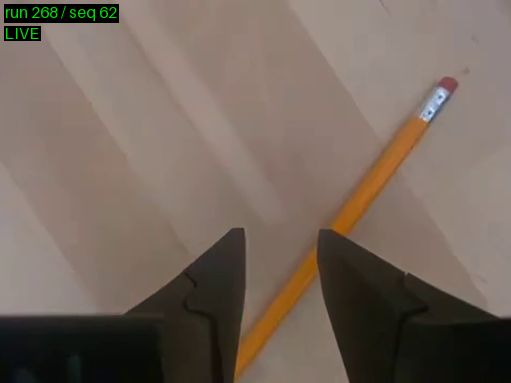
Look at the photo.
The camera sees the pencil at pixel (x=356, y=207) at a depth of 14 cm.
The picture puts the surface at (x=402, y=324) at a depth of 6 cm.
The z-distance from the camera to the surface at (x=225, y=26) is 14 cm.
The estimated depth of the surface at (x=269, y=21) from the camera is 14 cm.
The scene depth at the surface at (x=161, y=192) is 15 cm.
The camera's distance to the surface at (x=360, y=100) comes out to 14 cm.
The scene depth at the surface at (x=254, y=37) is 14 cm.
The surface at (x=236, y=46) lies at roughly 14 cm from the camera.
